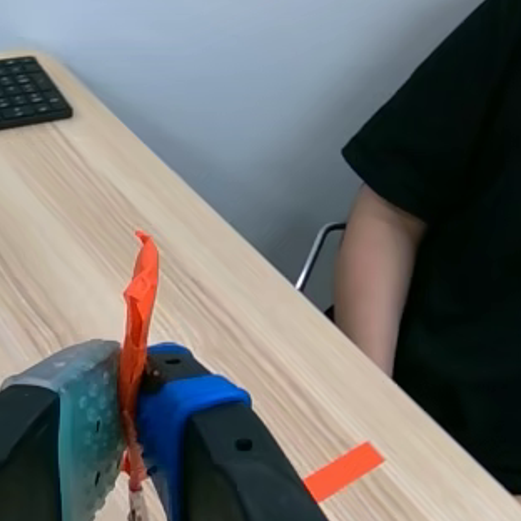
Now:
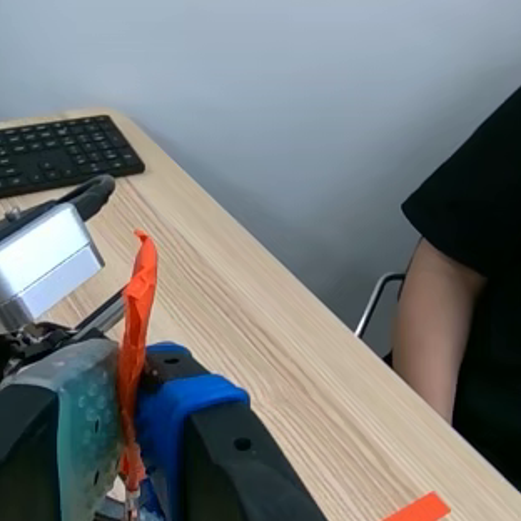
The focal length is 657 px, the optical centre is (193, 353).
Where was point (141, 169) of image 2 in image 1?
[68, 114]
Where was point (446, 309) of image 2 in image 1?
[386, 258]
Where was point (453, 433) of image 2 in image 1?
[390, 382]
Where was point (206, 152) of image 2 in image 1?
[141, 98]
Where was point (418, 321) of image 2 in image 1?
[358, 270]
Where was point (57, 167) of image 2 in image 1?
out of view
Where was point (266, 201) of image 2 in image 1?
[205, 150]
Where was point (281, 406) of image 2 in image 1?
[212, 358]
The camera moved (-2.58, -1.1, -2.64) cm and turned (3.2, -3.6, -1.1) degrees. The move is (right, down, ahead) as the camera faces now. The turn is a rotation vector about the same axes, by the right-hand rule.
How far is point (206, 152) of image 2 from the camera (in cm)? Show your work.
In image 1: (141, 98)
Lens distortion: small
Corrected for the turn = (141, 98) rotated by (-3.2, 3.6, 1.1) degrees = (187, 139)
Shift in x = 187 − 206 = -19 px
Pixels from centre = 187 − 193 = -6 px
Depth = (focal length × move right − pixels from centre × move ahead) ÷ shift = (657 × (-2.58) − (-6) × (-2.64)) ÷ (-19) = (-1695.06 − 15.84) ÷ (-19) = -1710.9 ÷ (-19) = 90.0 cm
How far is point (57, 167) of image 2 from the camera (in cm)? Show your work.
In image 1: out of view, so can't triangulate
Estimated depth ≈ 74.8 cm
